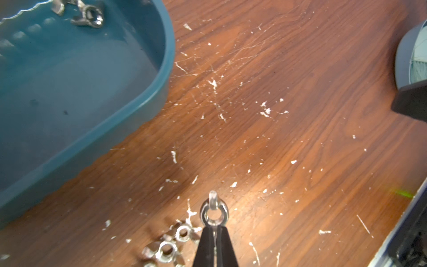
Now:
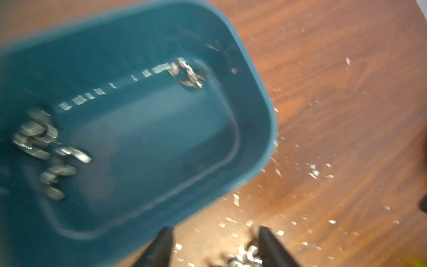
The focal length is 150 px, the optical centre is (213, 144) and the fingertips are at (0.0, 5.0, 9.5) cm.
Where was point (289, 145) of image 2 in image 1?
[230, 83]
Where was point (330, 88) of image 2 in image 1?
[273, 11]
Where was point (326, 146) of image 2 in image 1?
[276, 78]
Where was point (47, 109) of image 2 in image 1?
out of view
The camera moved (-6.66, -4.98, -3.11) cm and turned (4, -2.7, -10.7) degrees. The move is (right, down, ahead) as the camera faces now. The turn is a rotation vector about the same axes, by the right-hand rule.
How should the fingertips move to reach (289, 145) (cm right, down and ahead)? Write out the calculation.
In image 1: (230, 83)
Lens distortion: small, but non-square pixels can throw off triangulation
Depth ≈ 21.1 cm
Right of the camera = (x - centre x) · depth / focal length = (289 - 213) · 21.1 / 150 = 10.7 cm
Down from the camera = (y - centre y) · depth / focal length = (145 - 144) · 21.1 / 150 = 0.1 cm
From the fingertips = (right, down, depth) - fingertips = (10.7, 0.1, 21.1) - (0.0, 5.0, 9.5) = (10.7, -4.9, 11.6) cm
Between the fingers? no
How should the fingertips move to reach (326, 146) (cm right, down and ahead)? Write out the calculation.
In image 1: (276, 78)
Lens distortion: small, but non-square pixels can throw off triangulation
Depth ≈ 22.2 cm
Right of the camera = (x - centre x) · depth / focal length = (326 - 213) · 22.2 / 150 = 16.7 cm
Down from the camera = (y - centre y) · depth / focal length = (146 - 144) · 22.2 / 150 = 0.3 cm
From the fingertips = (right, down, depth) - fingertips = (16.7, 0.3, 22.2) - (0.0, 5.0, 9.5) = (16.7, -4.7, 12.7) cm
Between the fingers? no
